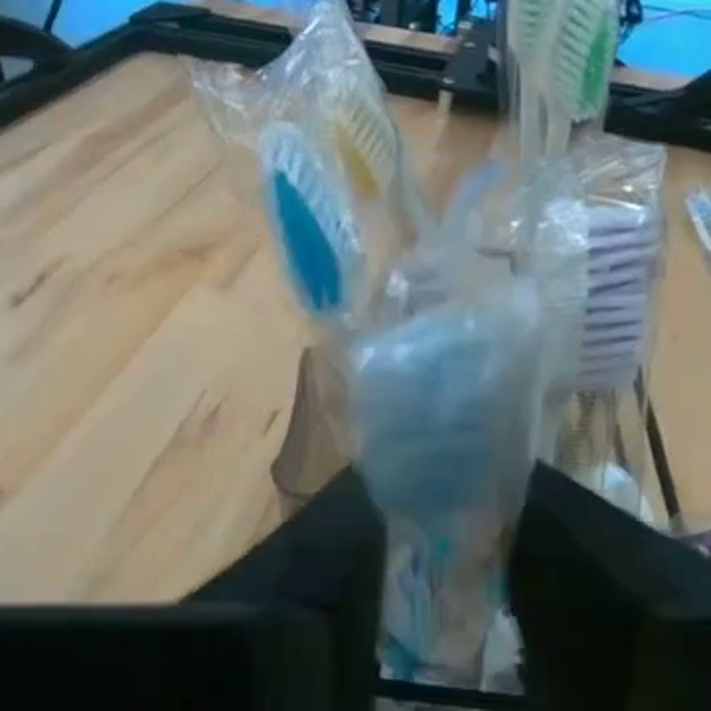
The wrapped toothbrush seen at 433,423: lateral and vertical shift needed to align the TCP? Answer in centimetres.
0.4 centimetres left / 2.0 centimetres up.
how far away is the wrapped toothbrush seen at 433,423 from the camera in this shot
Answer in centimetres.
8.2 centimetres.
